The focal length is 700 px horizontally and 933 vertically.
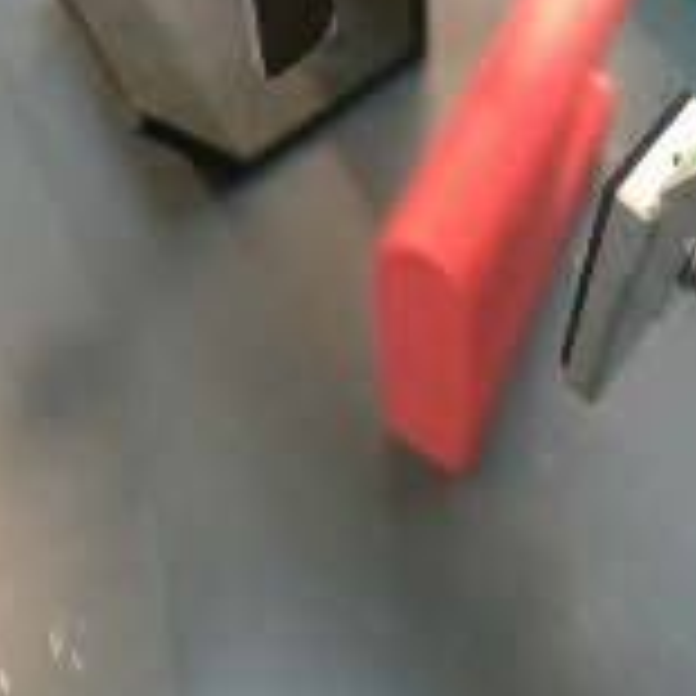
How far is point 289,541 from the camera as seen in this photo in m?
0.180

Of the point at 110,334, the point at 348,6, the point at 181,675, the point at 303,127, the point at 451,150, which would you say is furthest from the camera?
the point at 348,6

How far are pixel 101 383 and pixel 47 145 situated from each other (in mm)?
85

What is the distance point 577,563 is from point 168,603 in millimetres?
100

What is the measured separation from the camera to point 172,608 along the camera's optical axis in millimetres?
176

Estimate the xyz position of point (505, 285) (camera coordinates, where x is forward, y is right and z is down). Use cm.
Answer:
(15.2, 3.5, -1.0)

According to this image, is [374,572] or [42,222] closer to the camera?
[374,572]

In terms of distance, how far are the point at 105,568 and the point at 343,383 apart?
71 mm

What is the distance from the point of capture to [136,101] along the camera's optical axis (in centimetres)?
20.2

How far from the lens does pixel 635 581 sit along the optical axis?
0.165 m

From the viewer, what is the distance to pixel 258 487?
0.615 feet

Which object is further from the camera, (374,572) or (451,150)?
(374,572)

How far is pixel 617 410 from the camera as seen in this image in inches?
7.27

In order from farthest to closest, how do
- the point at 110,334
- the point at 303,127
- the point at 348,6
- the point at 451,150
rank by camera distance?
1. the point at 348,6
2. the point at 303,127
3. the point at 110,334
4. the point at 451,150

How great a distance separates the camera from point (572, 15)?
0.161 meters

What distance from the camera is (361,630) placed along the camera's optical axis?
168 millimetres

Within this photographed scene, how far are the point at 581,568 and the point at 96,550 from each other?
12.2cm

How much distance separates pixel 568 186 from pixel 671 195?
0.275ft

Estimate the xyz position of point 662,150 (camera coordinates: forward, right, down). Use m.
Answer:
(0.106, 0.050, -0.023)

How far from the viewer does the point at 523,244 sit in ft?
0.506

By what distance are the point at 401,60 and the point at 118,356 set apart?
0.123 meters

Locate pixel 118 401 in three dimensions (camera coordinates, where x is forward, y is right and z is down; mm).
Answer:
(204, -65, 11)

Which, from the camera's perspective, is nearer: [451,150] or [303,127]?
[451,150]
